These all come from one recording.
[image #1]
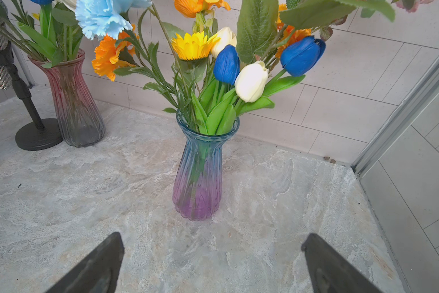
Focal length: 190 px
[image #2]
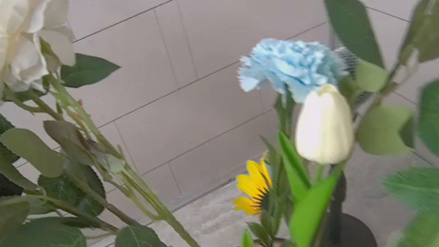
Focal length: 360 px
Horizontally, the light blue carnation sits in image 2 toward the right.
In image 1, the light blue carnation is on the left.
